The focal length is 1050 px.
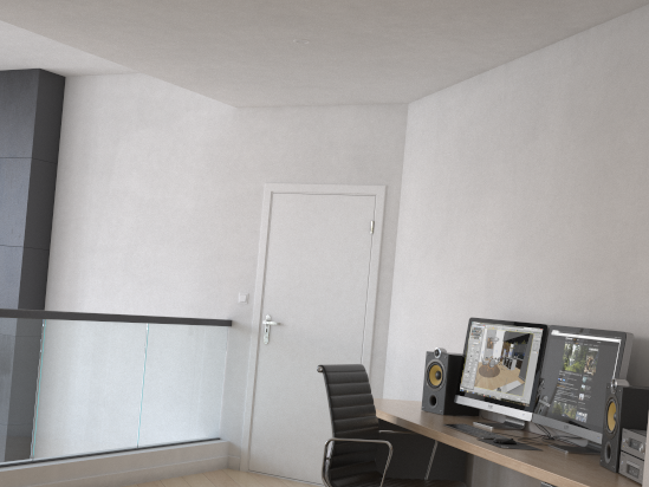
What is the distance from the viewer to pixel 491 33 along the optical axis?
5.35m

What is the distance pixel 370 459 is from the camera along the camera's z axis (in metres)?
5.34

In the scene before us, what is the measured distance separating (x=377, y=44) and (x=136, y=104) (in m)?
3.22

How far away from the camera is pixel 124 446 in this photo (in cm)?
675

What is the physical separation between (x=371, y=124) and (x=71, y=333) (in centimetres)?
259

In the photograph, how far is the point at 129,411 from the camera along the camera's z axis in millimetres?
6783

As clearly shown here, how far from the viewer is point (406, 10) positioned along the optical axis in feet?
16.5

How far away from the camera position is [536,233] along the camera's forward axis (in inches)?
214

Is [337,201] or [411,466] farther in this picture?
[337,201]

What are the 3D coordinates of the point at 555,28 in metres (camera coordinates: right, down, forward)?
(1.10, -1.03, 5.19)

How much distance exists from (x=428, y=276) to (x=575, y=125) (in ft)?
5.77

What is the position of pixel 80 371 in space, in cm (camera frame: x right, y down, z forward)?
(-150, 79, 634)

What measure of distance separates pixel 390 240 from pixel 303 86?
1210 millimetres

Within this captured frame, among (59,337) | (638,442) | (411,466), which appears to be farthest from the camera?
(59,337)

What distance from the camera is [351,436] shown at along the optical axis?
201 inches

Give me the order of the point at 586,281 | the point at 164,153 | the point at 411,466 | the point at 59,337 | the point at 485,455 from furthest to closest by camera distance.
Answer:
the point at 164,153
the point at 59,337
the point at 411,466
the point at 586,281
the point at 485,455

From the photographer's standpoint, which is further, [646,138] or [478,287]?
[478,287]

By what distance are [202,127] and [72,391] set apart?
262 cm

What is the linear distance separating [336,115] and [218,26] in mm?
2092

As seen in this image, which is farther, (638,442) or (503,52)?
(503,52)

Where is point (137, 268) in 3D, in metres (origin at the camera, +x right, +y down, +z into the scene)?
(-1.49, 0.20, 8.26)

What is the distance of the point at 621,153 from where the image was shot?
478 cm

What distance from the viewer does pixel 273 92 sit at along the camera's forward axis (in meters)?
7.26
